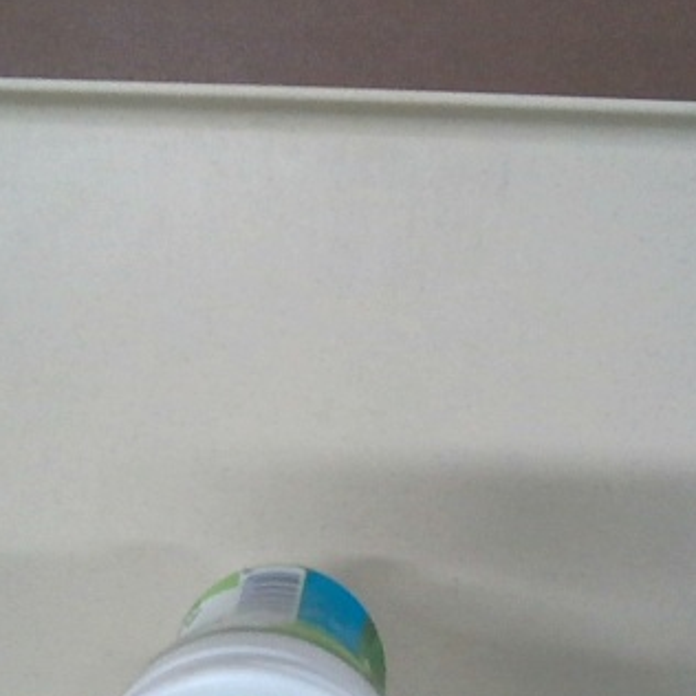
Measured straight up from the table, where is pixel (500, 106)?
0 millimetres.
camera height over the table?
254 millimetres.
